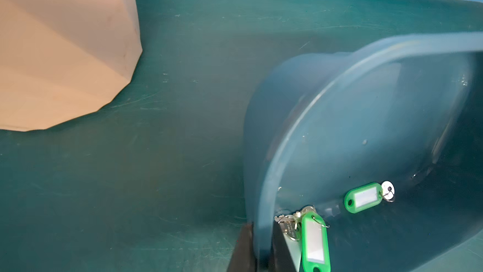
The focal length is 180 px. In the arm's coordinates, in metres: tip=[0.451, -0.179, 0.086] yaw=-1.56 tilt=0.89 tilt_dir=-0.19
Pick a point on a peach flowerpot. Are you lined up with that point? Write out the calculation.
Peach flowerpot: at (57, 27)
Spot straight below the gripper: (242, 211)
Error right in the picture: about -0.112 m
Error up in the picture: about 0.087 m
Picture right, in the arm's axes = (cos(yaw), sin(yaw)) = (cos(-1.56), sin(-1.56)) = (0.011, -1.000)
Picture up, in the arm's axes = (-sin(yaw), cos(yaw)) = (1.000, 0.011)
Move = error right * picture right + error up * picture up = -0.112 * (0.011, -1.000) + 0.087 * (1.000, 0.011) = (0.086, 0.113) m
New position = tip + move = (0.451, -0.179) + (0.086, 0.113) = (0.537, -0.066) m
Length of the move = sqrt(0.086^2 + 0.113^2) = 0.142 m
Lined up (within 0.02 m)? 0.142 >= 0.02, so no
